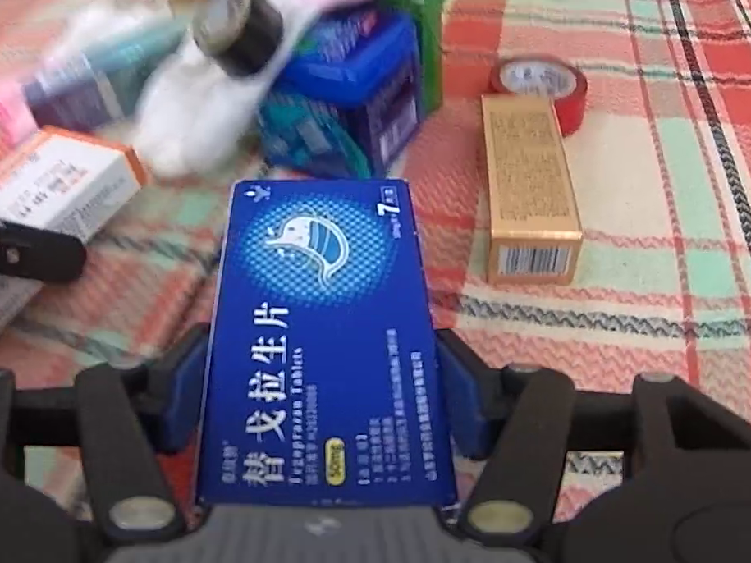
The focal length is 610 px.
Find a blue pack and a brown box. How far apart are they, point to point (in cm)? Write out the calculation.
Blue pack: pixel (325, 409), depth ≈ 11.1 cm
Brown box: pixel (530, 189), depth ≈ 19.9 cm
Gap across the image ≈ 8.2 cm
Depth gap = 19.9 − 11.1 = 8.8 cm
Distance = √(gap across the image² + depth gap²) = √(8.2² + 8.8²) = 12.0 cm
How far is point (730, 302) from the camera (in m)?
0.174
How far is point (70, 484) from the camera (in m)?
0.161
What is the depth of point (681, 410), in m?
0.076
